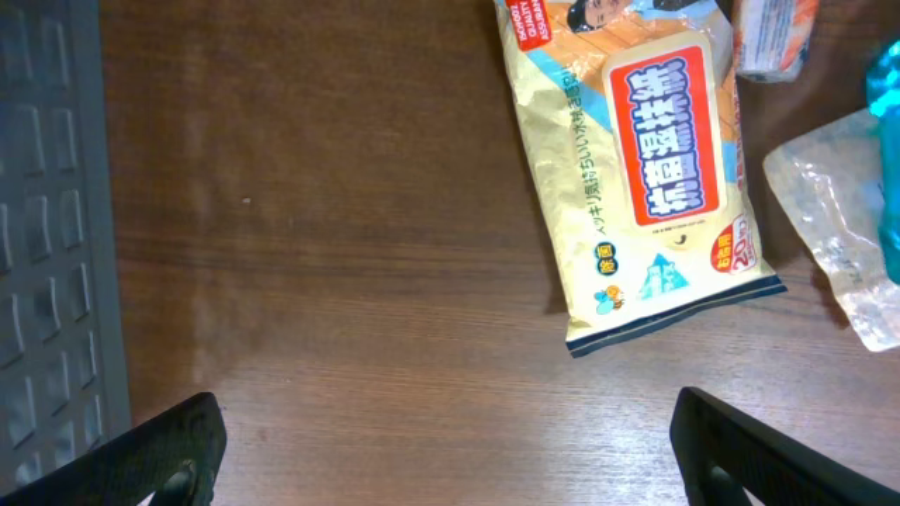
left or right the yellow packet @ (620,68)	Right.
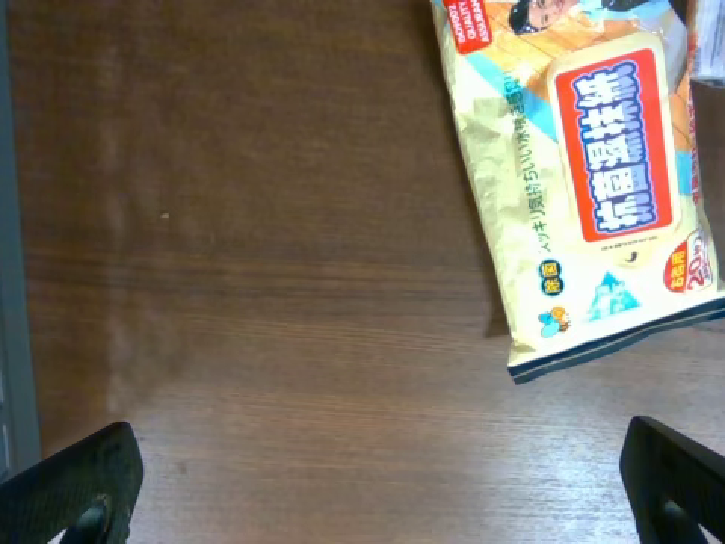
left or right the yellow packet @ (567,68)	Right.
